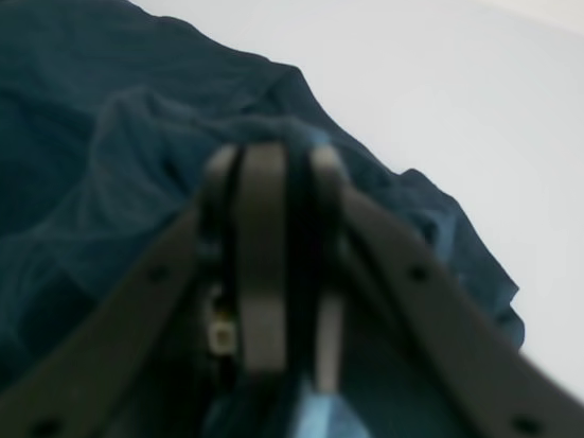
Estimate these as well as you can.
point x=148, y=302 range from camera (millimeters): 77
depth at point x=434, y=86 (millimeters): 457
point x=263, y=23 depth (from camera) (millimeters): 470
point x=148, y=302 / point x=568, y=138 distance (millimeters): 440
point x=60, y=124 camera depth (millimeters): 343
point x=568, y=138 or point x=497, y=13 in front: point x=568, y=138
